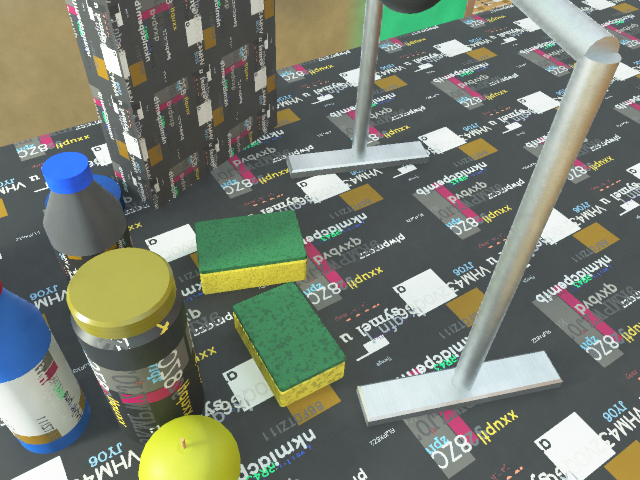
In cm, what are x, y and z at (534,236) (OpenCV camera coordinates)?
(11.8, -0.2, 30.7)

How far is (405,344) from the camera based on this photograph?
0.471 meters

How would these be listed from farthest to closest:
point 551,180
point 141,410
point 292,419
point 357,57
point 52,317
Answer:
1. point 357,57
2. point 52,317
3. point 292,419
4. point 141,410
5. point 551,180

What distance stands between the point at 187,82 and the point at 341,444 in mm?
350

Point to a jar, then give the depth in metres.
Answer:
(136, 339), 0.312 metres

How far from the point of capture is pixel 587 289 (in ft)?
1.709

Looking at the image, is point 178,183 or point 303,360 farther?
point 178,183

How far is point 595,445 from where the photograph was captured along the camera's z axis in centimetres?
41.5

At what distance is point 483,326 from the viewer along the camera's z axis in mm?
370

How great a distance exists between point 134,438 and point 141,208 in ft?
0.837

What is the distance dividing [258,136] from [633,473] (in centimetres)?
49.1

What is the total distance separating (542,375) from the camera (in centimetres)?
44.1

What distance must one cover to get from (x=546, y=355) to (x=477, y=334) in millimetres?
112

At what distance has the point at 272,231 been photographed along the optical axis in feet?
1.674

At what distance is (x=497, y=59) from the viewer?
0.825 m

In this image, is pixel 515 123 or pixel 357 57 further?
pixel 357 57

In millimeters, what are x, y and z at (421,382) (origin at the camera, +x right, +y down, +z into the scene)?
(78, 110, 433)

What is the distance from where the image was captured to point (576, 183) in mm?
630
